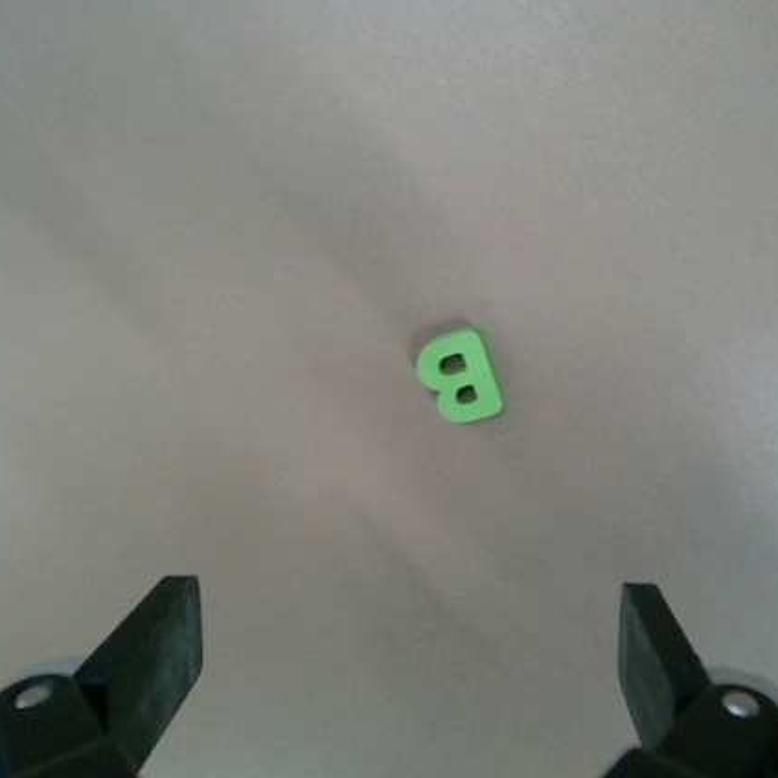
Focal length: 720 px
### Looking at the small green letter, how wide is it?
(A) 0.5 in
(B) 1.8 in
(C) 3.5 in
(D) 0.9 in
D

### How much distance separates the camera from the small green letter?
(A) 9.9 in
(B) 17.6 in
A

### Actual length of the small green letter, please.
(A) 1.3 in
(B) 2.0 in
(C) 0.8 in
A

